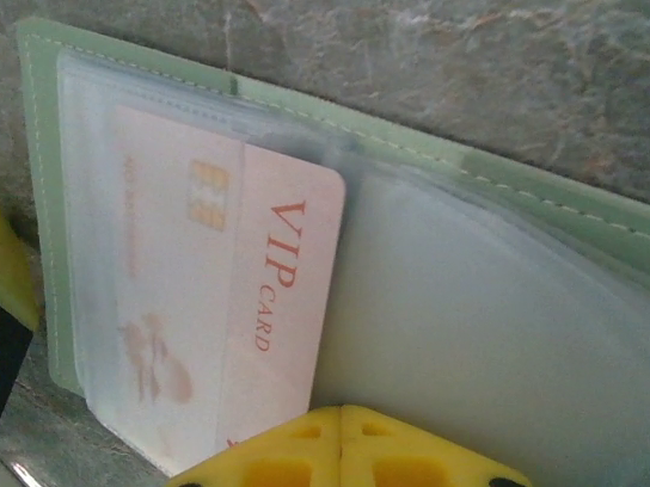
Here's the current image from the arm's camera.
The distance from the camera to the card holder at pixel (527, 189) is 6.6 cm.
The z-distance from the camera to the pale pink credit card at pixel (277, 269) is 9.1 cm.
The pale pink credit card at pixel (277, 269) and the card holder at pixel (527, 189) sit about 4.7 cm from each other.
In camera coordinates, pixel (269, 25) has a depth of 8.2 cm.
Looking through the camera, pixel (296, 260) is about 8.8 cm away.
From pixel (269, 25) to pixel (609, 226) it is 6.4 cm.
